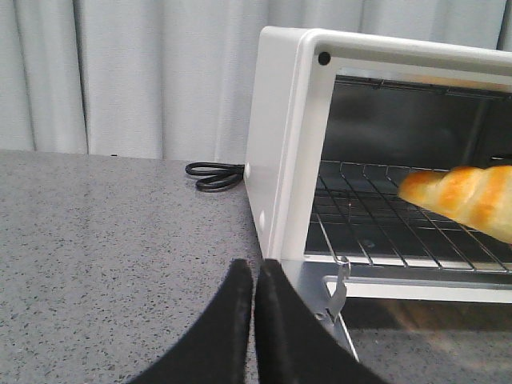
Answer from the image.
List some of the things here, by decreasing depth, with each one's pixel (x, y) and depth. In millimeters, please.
1. white curtain: [142, 78]; 551 mm
2. black power cord: [219, 177]; 535 mm
3. yellow bread: [480, 199]; 283 mm
4. white toaster oven: [326, 81]; 245 mm

